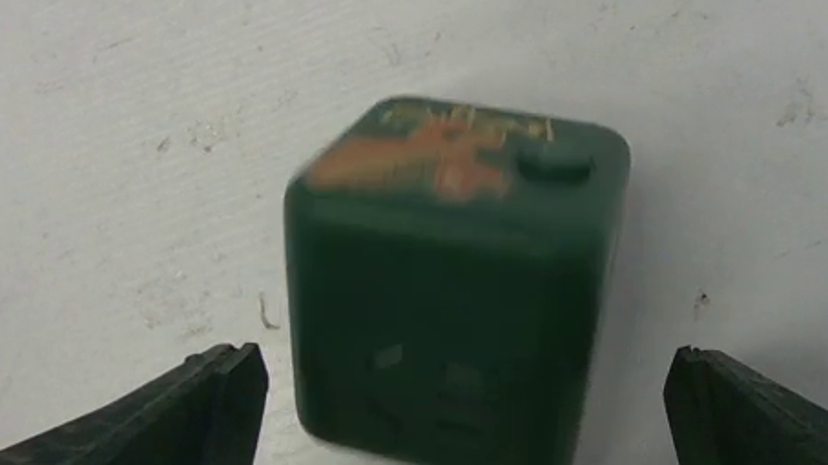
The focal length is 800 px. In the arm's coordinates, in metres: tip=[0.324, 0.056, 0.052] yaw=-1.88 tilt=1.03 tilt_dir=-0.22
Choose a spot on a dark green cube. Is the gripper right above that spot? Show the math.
Dark green cube: pixel (455, 205)
Going straight down, the gripper lands at: (463, 360)
Error right in the picture ≈ 0.003 m
Error up in the picture ≈ 0.025 m
Picture right, in the arm's axes = (cos(yaw), sin(yaw)) = (cos(-1.88), sin(-1.88)) = (-0.304, -0.953)
Picture up, in the arm's axes = (-sin(yaw), cos(yaw)) = (0.953, -0.304)
Move = error right × picture right + error up × picture up = 0.003 × (-0.304, -0.953) + 0.025 × (0.953, -0.304) = (0.023, -0.010) m
Goal = tip + move = (0.324, 0.056) + (0.023, -0.010) = (0.347, 0.046) m
Length of the move = √(0.023² + (-0.010)²) = 0.025 m
Lined up (within 0.02 m)? 0.025 ≥ 0.02, so no
